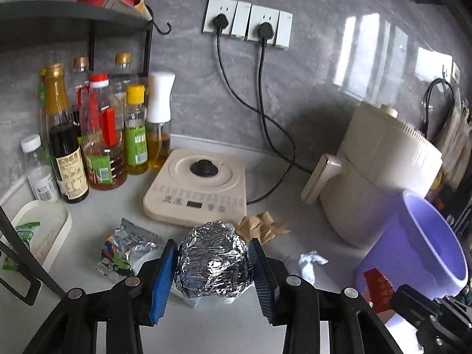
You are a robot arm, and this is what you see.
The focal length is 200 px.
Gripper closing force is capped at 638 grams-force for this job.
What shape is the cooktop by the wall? It is a flat square with rounded corners.
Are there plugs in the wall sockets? Yes, there are.
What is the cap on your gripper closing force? 638 grams-force
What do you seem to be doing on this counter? You seem to be clearing rubbish off a kitchen counter.
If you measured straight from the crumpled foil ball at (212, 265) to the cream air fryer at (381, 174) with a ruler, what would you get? 317 millimeters
